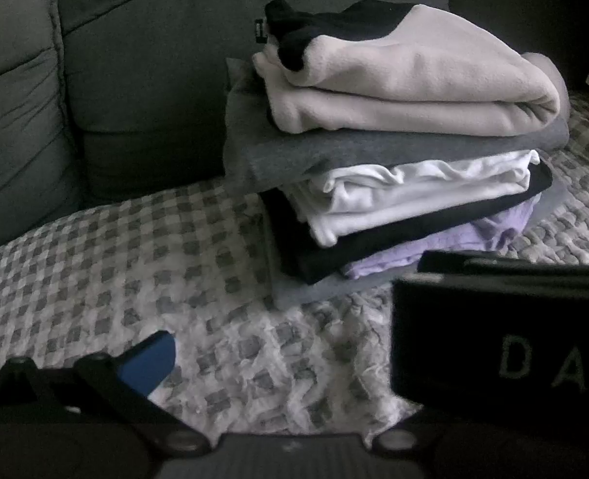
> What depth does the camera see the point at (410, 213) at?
The depth is 9.4 inches.
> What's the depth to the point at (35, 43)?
15.2 inches or so.
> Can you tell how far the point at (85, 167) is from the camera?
Approximately 18.7 inches.
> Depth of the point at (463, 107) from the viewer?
It's roughly 7.6 inches from the lens.
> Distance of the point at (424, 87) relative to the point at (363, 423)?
Looks like 7.7 inches.
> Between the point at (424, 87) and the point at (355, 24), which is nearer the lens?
Going with the point at (424, 87).
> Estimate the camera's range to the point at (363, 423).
The depth is 7.6 inches.
